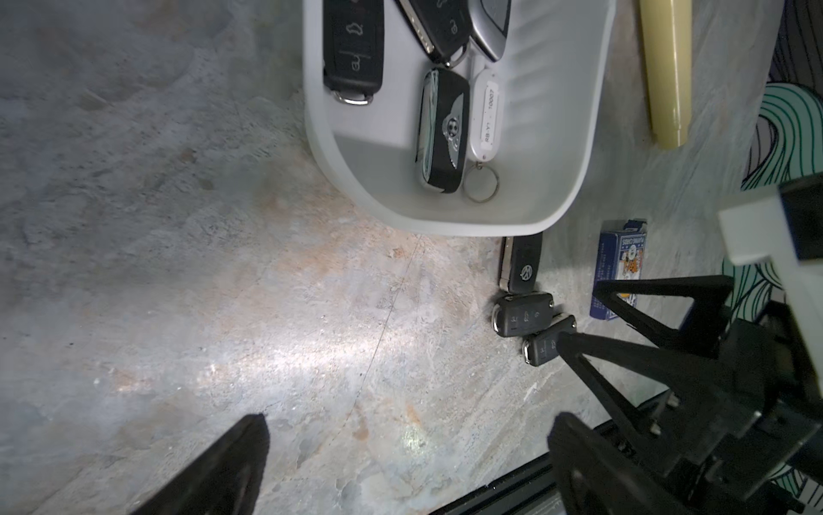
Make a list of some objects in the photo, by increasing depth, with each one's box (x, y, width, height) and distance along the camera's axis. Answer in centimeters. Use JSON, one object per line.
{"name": "black car key", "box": [323, 0, 61, 105], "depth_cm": 14.1}
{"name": "black car key", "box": [397, 0, 75, 68], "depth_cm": 16.2}
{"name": "black car key", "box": [415, 68, 55, 125], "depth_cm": 17.3}
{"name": "white plastic tray", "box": [303, 0, 313, 236], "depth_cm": 17.9}
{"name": "black car key", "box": [499, 233, 43, 61], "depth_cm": 23.2}
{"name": "black car key", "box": [492, 292, 62, 45], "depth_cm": 24.0}
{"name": "yellow plastic tube", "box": [640, 0, 52, 149], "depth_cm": 26.1}

